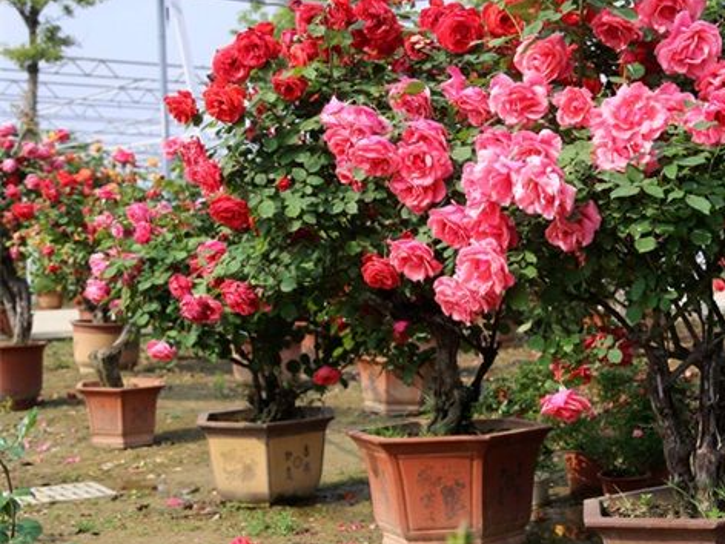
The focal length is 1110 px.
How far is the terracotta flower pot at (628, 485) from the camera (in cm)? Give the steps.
Edge pixels: (600, 483), (658, 483)
Actual span ≈ 25.9 cm
Span in the image = 658 - 600 = 58 px
Depth = focal length * actual span / span in the image = 1110 * 25.9 / 58 = 495.7 cm
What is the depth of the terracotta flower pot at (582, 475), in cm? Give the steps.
Edge pixels: (578, 451), (578, 498)
Actual span ≈ 23.1 cm
Span in the image = 498 - 451 = 47 px
Depth = focal length * actual span / span in the image = 1110 * 23.1 / 47 = 545.6 cm
